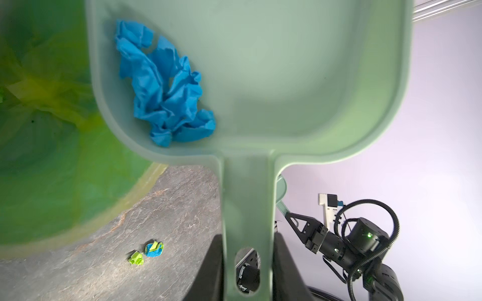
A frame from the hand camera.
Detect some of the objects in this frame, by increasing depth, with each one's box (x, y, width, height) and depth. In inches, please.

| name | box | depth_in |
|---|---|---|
| blue crumpled paper | [115, 20, 101, 127] | 3.7 |
| green crumpled paper | [129, 251, 15, 14] | 12.8 |
| blue crumpled paper | [145, 241, 19, 16] | 13.8 |

